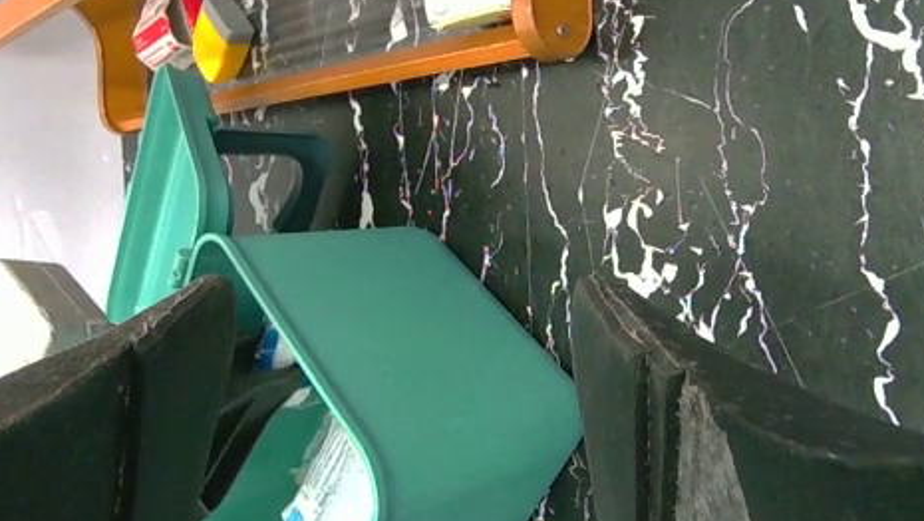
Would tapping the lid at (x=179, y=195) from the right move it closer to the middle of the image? No
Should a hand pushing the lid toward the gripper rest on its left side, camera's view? Yes
